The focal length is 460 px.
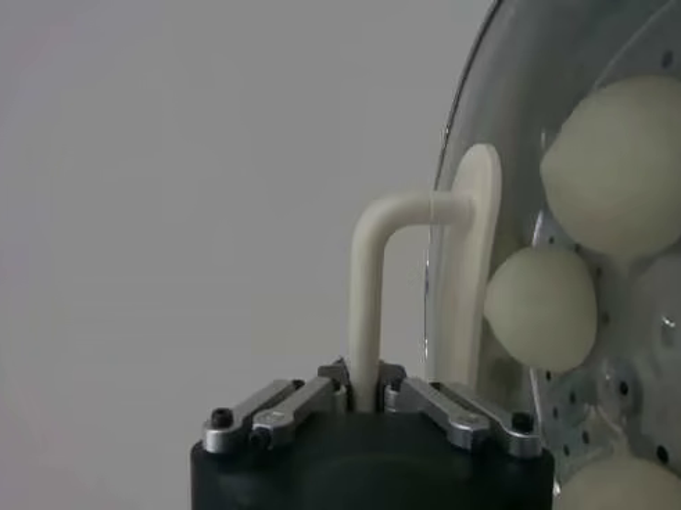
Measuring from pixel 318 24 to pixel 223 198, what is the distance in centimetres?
19.8

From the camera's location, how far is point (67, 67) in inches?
17.81

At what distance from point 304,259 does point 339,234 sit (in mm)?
48

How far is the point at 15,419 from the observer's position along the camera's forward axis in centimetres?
51.4

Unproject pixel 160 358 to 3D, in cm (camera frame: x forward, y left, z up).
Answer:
(51.5, 20.4, -11.7)

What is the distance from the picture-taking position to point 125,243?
0.49m

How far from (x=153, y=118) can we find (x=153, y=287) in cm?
17.8

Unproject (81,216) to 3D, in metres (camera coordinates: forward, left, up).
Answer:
(0.479, 0.274, 0.040)

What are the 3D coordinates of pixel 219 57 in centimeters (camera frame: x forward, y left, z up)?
(45.0, 11.9, 19.5)

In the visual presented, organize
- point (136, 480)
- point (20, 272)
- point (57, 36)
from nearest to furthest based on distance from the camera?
1. point (57, 36)
2. point (20, 272)
3. point (136, 480)

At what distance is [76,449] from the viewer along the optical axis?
525 mm

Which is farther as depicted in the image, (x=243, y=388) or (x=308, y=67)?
(x=243, y=388)

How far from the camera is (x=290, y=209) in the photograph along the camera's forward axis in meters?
0.48

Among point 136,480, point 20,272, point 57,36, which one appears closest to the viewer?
point 57,36

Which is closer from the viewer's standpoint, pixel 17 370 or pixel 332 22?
pixel 332 22

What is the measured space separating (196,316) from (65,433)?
0.21 metres

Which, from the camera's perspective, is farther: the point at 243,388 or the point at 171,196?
the point at 243,388

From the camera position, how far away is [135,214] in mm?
479

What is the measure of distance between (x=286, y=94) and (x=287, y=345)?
27.4cm

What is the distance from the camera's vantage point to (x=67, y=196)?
0.47 meters

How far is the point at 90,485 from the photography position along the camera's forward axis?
534 mm

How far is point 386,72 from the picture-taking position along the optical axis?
46.0 cm

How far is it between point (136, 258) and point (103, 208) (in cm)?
6.2
